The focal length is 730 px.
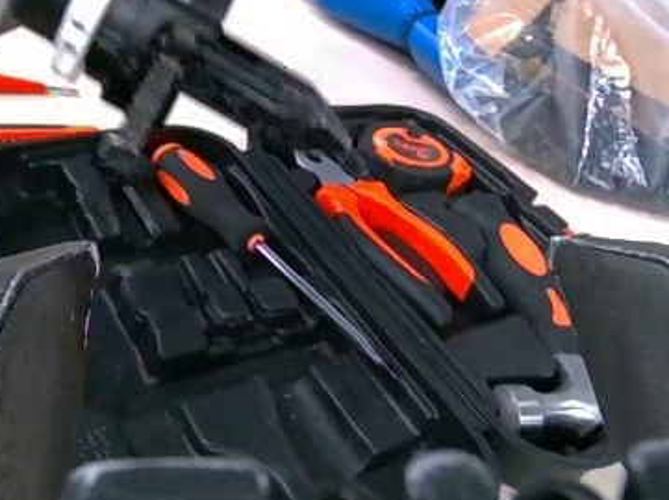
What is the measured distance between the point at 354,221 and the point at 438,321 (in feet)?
0.211

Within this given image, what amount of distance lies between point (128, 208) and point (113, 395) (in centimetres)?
9.8

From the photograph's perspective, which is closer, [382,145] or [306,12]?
[382,145]

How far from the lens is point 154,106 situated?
30.5 centimetres

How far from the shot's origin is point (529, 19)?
49.9 cm

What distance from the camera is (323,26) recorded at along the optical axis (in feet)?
2.076

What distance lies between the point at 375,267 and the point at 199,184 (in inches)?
3.47

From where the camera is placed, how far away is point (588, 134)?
50.3 cm

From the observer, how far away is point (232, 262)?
310 millimetres

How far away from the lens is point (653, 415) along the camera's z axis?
80mm

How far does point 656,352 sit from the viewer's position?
3.11 inches

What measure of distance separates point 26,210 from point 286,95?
0.407 ft

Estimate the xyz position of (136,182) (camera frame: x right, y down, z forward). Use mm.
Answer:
(-90, -31, 327)

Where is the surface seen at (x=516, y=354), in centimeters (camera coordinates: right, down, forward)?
(7.7, 4.5, 31.9)

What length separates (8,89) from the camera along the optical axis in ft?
1.317

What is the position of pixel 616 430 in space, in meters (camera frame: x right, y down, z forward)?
(0.033, 0.021, 0.089)

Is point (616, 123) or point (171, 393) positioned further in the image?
point (616, 123)

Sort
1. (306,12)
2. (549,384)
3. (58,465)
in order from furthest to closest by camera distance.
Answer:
(306,12)
(549,384)
(58,465)

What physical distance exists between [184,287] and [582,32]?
1.122 feet

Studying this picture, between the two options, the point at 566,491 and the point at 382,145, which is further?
the point at 382,145

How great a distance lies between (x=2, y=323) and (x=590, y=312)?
2.75 inches

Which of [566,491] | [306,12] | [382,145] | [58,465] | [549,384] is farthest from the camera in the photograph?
[306,12]

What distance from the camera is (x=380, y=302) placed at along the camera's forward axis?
0.311 m
